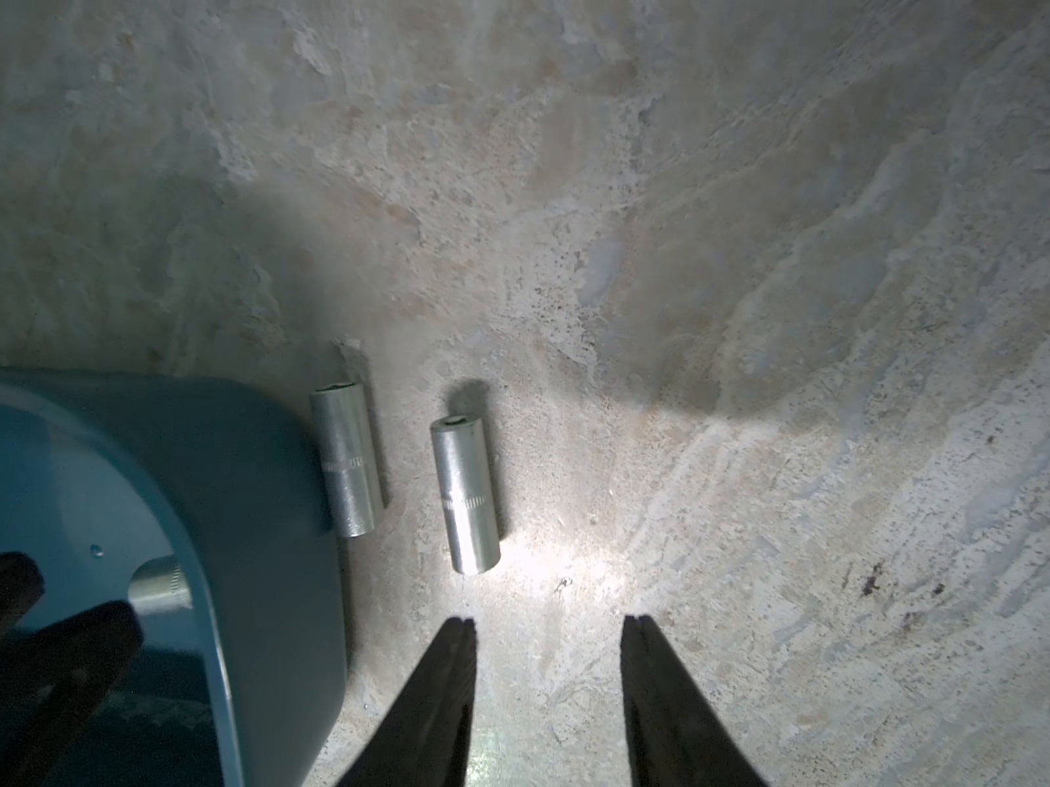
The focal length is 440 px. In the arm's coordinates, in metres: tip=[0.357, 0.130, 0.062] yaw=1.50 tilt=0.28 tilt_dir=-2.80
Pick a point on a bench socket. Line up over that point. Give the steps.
Bench socket: at (348, 467)
Spot straight below the gripper: (559, 512)
Gap right in the image ~ -0.067 m
Gap up in the image ~ 0.016 m
Image right, in the arm's axes = (cos(yaw), sin(yaw)) = (cos(1.50), sin(1.50)) = (0.071, 0.997)
Image up, in the arm's axes = (-sin(yaw), cos(yaw)) = (-0.997, 0.071)
Move = gap right * image right + gap up * image up = -0.067 * (0.071, 0.997) + 0.016 * (-0.997, 0.071) = (-0.021, -0.066) m
New position = tip + move = (0.357, 0.130) + (-0.021, -0.066) = (0.336, 0.064) m
Length of the move = sqrt((-0.021)**2 + (-0.066)**2) = 0.069 m
Lined up before the move (within 0.02 m)? 0.069 >= 0.02, so no
